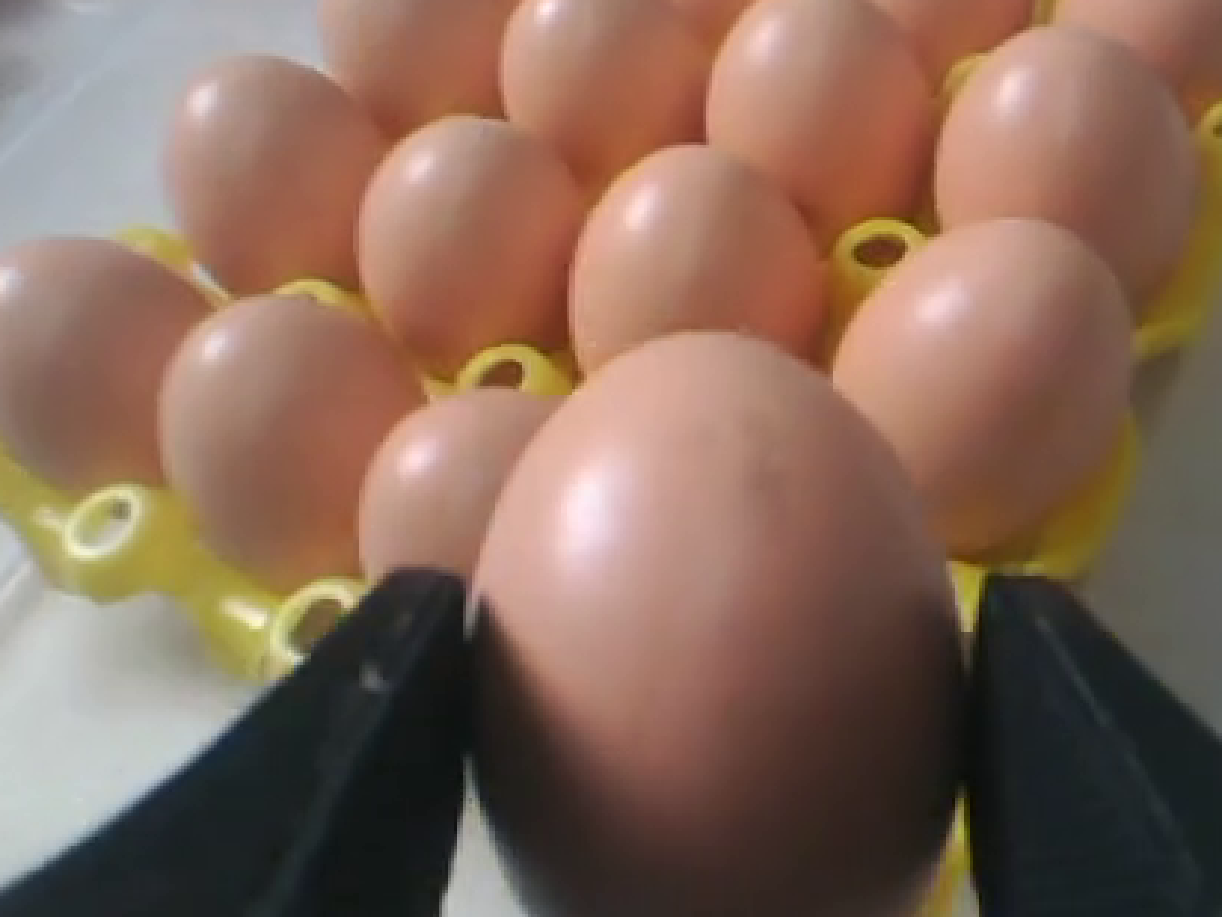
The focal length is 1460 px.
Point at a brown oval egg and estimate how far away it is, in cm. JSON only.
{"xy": [75, 324], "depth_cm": 25.5}
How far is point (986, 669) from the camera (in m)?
0.114
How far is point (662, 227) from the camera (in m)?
0.231
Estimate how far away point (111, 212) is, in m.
0.312
